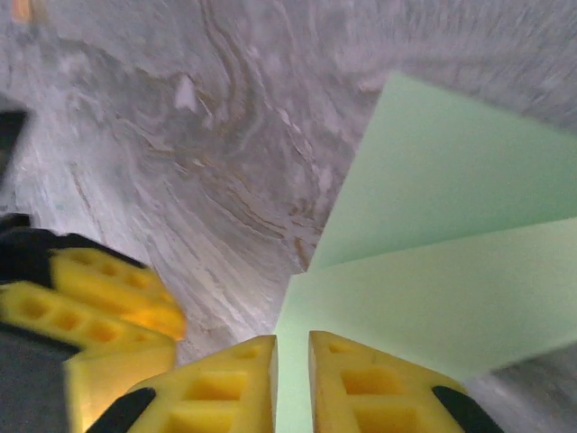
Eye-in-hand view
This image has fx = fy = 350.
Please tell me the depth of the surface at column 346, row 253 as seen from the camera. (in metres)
0.122 metres
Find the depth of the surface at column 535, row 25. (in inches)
3.2 inches
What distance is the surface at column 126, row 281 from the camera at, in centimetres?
16.0 centimetres
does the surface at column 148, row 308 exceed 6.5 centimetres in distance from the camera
yes
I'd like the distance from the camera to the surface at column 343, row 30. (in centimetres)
11.6 centimetres
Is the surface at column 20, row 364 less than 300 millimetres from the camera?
yes
